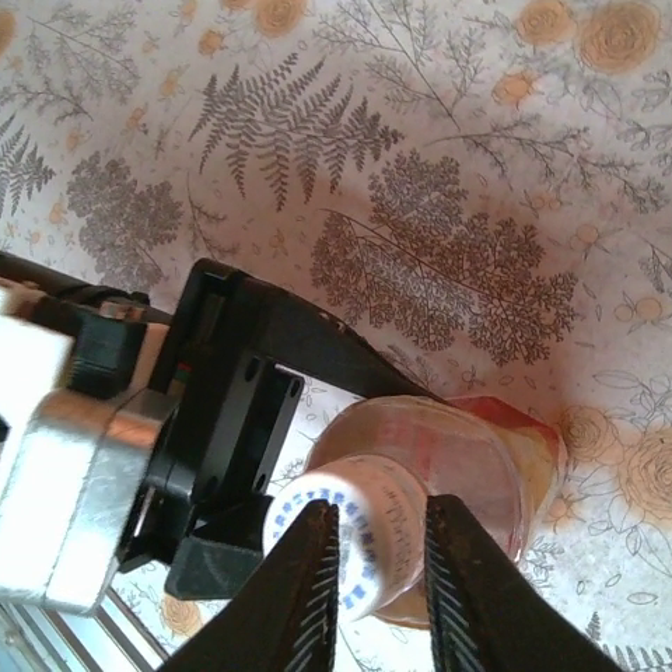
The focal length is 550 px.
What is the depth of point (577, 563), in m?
0.258
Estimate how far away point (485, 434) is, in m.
0.147
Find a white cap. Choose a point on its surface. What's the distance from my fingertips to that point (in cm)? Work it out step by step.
Where the fingertips would meet: at (381, 523), depth: about 9.6 cm
White cap: at (378, 497), depth: about 10.6 cm
Ahead = object depth - fingertip depth = 10.6 - 9.6 = 1.0 cm
Right of the fingertips: about 0.0 cm
Down from the fingertips: about -0.2 cm
Total distance = sqrt(ahead^2 + right^2 + down^2) = sqrt(1.0^2 + 0.0^2 + (-0.2)^2) = 1.0 cm
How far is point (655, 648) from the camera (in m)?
0.242
